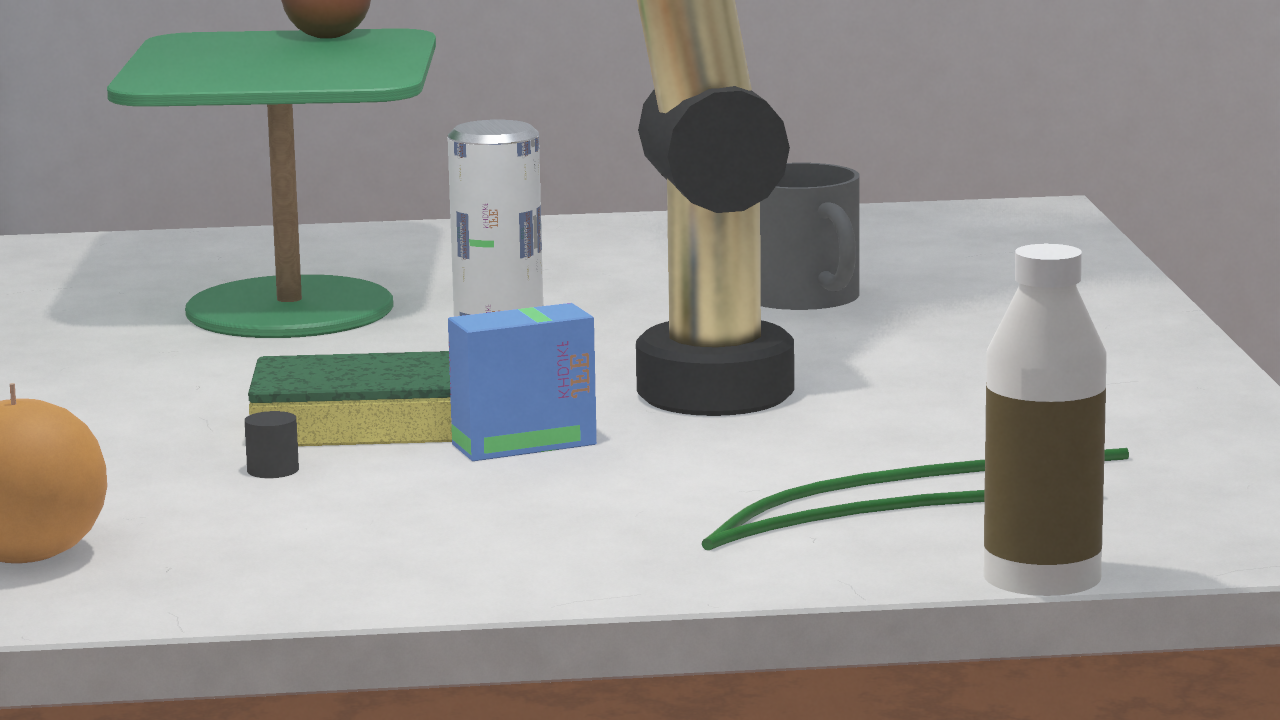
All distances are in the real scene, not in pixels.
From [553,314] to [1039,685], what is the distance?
213.2 centimetres

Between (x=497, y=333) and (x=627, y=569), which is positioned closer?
(x=627, y=569)

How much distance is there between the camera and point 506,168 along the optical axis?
1.802 meters

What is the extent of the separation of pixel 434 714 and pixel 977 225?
1642 mm

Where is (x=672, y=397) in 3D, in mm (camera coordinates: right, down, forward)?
(18, 21, 1721)

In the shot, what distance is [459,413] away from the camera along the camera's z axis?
1.656m

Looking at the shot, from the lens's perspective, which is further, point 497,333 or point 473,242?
point 473,242

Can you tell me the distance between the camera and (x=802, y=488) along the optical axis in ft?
5.174

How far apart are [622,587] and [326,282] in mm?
583

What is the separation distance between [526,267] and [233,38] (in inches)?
11.33

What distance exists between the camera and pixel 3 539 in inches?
58.00

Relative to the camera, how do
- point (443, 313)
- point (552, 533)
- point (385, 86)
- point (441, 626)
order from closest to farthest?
point (441, 626) → point (552, 533) → point (385, 86) → point (443, 313)

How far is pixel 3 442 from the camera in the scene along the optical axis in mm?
1469

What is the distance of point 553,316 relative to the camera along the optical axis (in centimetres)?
165.3

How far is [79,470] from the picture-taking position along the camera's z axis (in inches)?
58.30

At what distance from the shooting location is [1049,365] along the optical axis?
140.8 centimetres

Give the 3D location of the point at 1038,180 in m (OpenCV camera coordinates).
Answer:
(0.548, -0.247, 4.312)
